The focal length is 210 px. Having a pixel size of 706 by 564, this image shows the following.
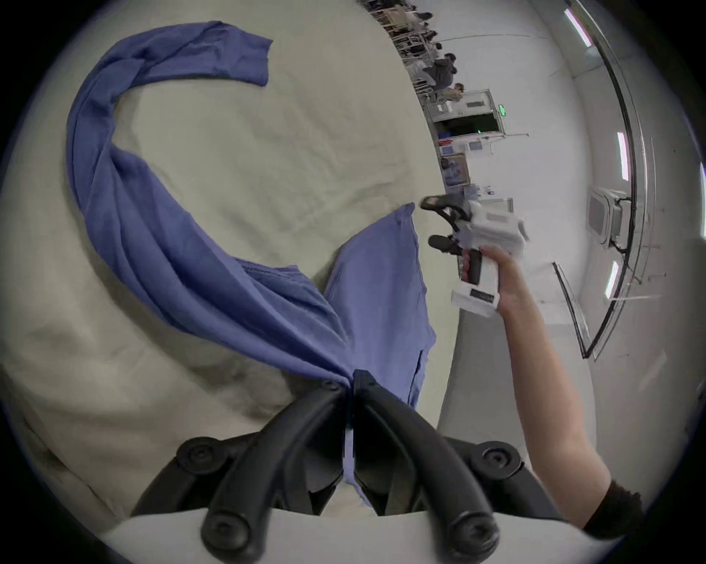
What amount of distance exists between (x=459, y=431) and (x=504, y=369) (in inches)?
17.36

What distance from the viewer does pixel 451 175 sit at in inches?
205.98

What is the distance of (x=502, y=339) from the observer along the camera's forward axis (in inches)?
42.50

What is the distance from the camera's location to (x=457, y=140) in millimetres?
4839

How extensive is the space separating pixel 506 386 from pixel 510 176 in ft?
22.69

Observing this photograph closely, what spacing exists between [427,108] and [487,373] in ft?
21.94

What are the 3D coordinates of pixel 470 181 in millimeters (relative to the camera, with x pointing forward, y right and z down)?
(5283, 3617, -3121)

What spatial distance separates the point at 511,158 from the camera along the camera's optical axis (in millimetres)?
4414

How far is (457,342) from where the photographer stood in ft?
4.00

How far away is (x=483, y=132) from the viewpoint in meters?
4.57

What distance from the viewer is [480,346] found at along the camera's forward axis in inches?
44.11

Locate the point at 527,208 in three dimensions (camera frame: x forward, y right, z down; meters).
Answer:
(5.040, 5.766, -2.471)

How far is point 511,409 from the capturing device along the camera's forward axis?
0.73 meters

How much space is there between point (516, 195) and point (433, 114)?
3.69 meters

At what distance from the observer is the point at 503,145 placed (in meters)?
4.32

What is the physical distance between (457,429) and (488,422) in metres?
0.16

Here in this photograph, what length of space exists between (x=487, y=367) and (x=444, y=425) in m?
0.42

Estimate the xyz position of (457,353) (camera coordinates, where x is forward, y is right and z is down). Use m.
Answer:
(1.152, 0.648, 0.442)
